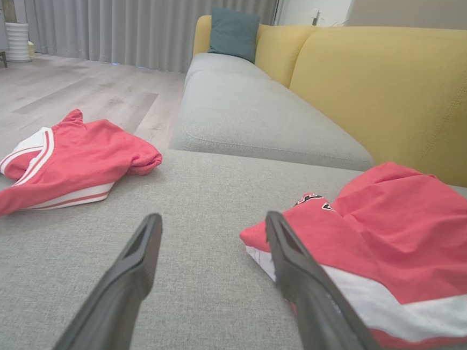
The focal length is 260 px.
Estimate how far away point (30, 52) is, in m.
2.83
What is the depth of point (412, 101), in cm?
66.4
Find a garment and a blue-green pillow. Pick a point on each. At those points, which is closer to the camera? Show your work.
Garment: pixel (89, 153), depth ≈ 33.5 cm
Blue-green pillow: pixel (235, 24), depth ≈ 244.0 cm
Compare the depths: 33.5 < 244.0
Closer: garment
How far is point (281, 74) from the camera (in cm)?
169.5
